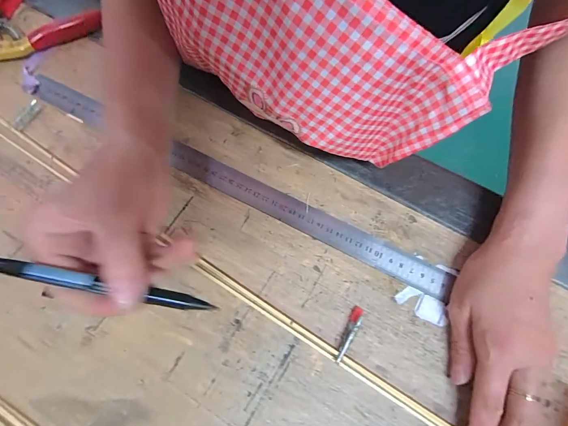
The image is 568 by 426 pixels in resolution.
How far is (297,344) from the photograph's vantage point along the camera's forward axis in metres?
0.262

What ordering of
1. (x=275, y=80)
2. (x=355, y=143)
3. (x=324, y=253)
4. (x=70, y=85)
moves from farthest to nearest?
(x=70, y=85) → (x=324, y=253) → (x=355, y=143) → (x=275, y=80)

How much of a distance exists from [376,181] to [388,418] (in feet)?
0.672

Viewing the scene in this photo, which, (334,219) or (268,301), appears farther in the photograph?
(334,219)

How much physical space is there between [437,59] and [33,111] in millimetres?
393

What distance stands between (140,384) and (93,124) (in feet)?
0.870

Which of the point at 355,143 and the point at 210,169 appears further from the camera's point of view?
the point at 210,169

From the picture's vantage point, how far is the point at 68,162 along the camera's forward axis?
1.046 ft

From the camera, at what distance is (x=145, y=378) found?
0.826 feet

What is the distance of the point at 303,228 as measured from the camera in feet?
0.985

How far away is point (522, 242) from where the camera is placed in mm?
249

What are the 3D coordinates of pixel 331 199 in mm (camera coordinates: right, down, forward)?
(47, -14, 312)

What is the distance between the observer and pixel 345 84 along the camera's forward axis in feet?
0.661

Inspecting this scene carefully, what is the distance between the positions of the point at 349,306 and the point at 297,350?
59mm

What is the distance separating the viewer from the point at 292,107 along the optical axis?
0.745 feet

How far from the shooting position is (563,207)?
0.254 meters

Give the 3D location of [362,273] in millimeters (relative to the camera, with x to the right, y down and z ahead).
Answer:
(72, 55, 285)

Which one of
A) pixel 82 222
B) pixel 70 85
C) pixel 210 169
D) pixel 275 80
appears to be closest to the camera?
pixel 82 222

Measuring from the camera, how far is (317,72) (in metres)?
0.200

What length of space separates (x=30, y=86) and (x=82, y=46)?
80 mm

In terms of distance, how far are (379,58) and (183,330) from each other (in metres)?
0.251

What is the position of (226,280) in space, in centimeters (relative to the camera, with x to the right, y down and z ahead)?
(-5.2, 6.0, 27.9)

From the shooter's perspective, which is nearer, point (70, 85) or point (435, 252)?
point (435, 252)
